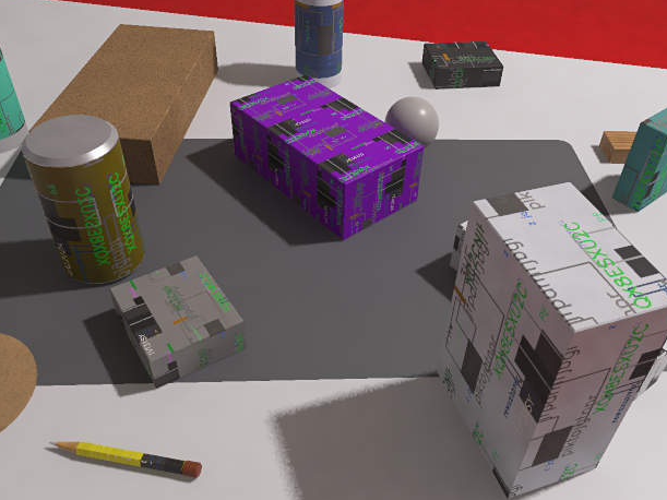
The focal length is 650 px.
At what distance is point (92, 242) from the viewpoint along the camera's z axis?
50.4 centimetres

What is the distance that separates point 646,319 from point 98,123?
0.392 metres

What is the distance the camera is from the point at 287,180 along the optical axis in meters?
0.613

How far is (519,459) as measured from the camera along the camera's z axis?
0.376 m

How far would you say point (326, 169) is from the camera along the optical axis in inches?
21.83

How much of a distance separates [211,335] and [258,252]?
12.5 cm

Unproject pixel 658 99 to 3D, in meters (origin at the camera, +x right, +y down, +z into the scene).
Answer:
(0.400, -0.184, 0.788)

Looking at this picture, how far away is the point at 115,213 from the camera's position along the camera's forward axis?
50.0 cm

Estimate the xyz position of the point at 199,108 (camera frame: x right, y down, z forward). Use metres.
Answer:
(-0.152, -0.161, 0.747)

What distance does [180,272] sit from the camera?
19.89 inches

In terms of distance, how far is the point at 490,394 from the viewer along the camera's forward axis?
1.298ft

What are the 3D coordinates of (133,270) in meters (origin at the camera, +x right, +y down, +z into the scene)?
(-0.164, 0.017, 0.543)

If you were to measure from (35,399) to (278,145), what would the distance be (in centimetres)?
28.9

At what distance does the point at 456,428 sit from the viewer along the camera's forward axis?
44.1 centimetres

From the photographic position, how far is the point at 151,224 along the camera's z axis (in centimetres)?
59.4

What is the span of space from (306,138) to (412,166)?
0.325ft
